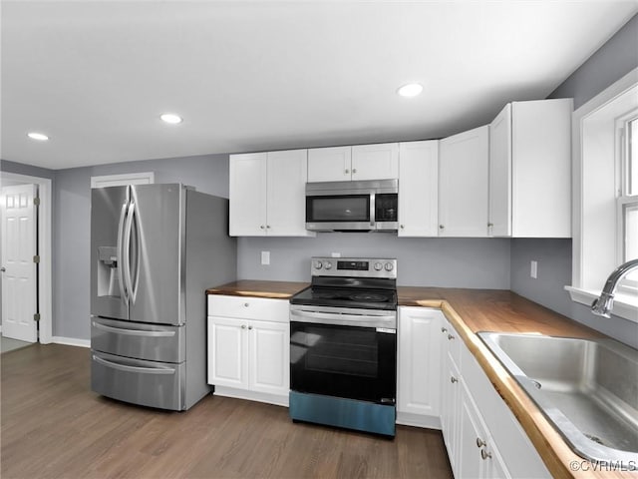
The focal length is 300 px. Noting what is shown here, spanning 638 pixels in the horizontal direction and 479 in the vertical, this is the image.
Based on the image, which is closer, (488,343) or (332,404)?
(488,343)

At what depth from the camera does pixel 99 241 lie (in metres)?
2.53

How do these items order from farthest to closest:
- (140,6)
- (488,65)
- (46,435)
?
(46,435)
(488,65)
(140,6)

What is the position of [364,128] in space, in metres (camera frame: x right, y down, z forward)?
(0.37, -0.90, 2.42)

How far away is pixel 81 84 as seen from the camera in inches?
68.8

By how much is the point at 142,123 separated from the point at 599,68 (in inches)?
113

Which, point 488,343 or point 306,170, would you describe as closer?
point 488,343

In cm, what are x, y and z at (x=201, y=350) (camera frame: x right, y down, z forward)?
(-100, 95, 255)

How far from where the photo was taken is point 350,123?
91.4 inches

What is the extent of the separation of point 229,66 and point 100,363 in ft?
8.51

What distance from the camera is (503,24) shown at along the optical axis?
123 cm

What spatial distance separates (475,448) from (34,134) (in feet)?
12.5

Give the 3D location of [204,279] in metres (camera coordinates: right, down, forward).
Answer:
(-0.98, 0.35, 2.57)

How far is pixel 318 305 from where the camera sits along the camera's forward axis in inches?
85.7

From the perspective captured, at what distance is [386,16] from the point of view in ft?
3.93

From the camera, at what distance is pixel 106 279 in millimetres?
2525

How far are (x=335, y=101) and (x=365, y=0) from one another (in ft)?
2.74

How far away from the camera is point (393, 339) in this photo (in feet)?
6.66

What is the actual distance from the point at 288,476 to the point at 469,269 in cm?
206

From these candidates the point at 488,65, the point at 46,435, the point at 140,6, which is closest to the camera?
the point at 140,6

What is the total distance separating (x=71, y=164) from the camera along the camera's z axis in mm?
3613

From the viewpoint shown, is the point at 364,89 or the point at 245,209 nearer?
the point at 364,89

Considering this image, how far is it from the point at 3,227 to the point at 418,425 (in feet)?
18.1
